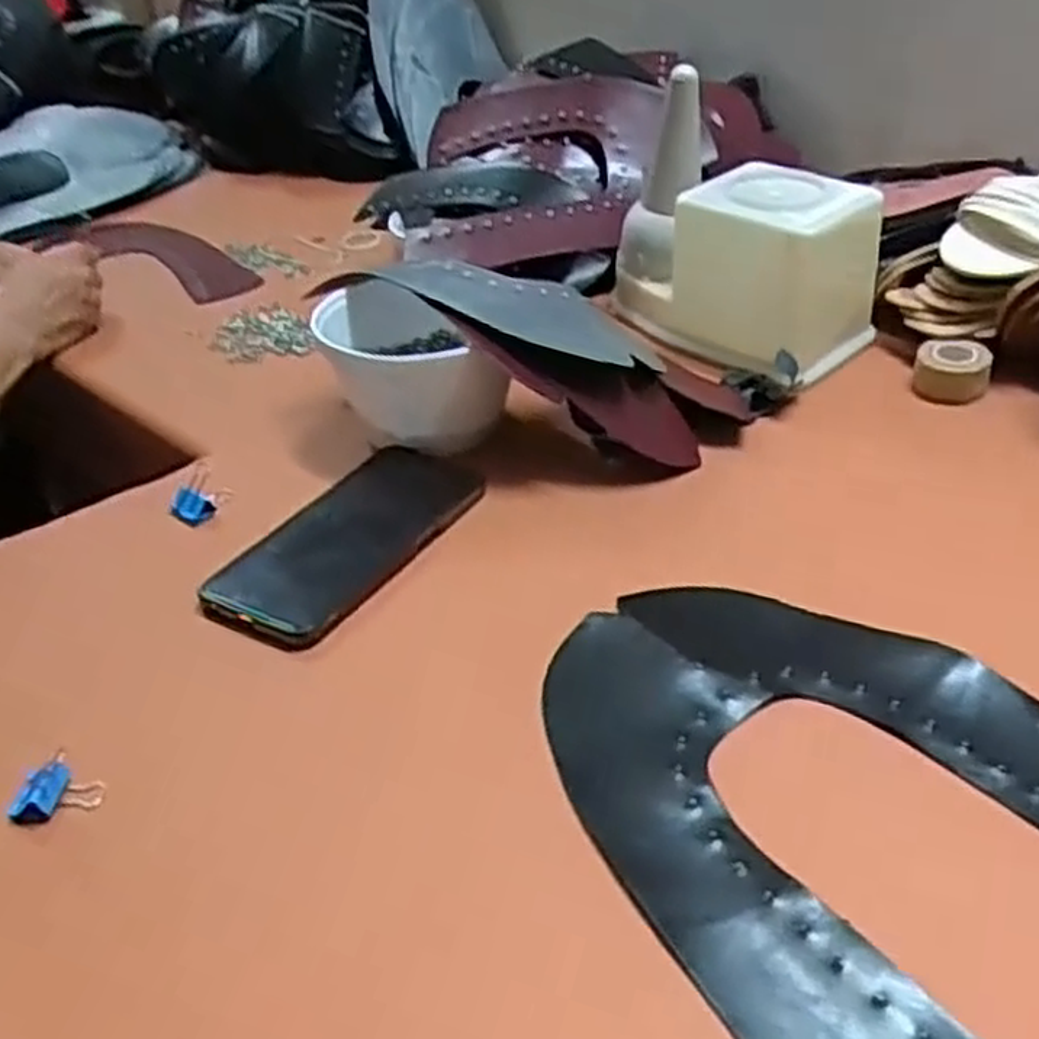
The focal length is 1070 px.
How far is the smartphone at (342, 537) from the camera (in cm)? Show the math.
Edge pixels: (235, 628), (457, 463)
Physical size across the line of sight ≈ 16.2 cm
Apparent size = √((457 - 235)² + (628 - 463)²) = 277 px
Distance = focal length × physical size / apparent size = 1070 × 16.2 / 277 = 62.6 cm
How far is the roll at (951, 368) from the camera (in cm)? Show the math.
Edge pixels: (911, 370), (992, 370)
Physical size across the line of sight ≈ 5.7 cm
Apparent size = 992 - 911 = 81 px
Distance = focal length × physical size / apparent size = 1070 × 5.7 / 81 = 75.3 cm
